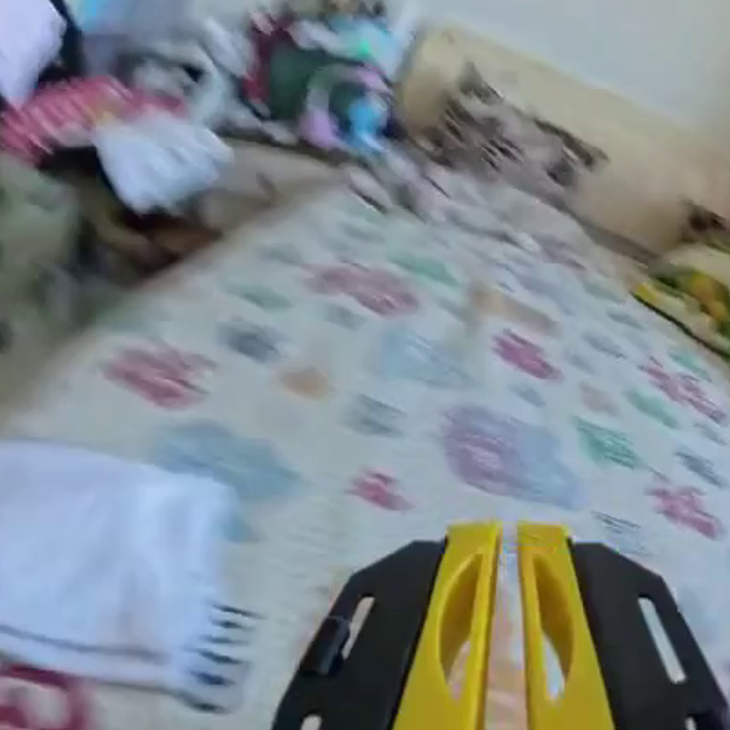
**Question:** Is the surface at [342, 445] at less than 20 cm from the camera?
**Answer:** no

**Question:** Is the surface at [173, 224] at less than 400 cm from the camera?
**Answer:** yes

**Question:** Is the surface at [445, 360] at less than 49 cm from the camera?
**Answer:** no

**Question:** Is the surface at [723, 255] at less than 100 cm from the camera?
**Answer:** no

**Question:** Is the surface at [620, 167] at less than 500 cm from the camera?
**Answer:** yes

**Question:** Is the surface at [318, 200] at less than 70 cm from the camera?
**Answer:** no

